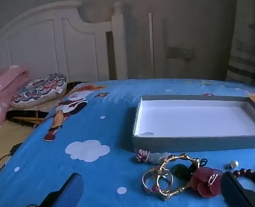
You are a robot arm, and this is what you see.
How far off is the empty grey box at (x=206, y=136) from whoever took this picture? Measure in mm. roughly 233 millimeters
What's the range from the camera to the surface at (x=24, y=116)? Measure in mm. roughly 749 millimeters
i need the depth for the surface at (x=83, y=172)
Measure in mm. roughly 236 millimeters
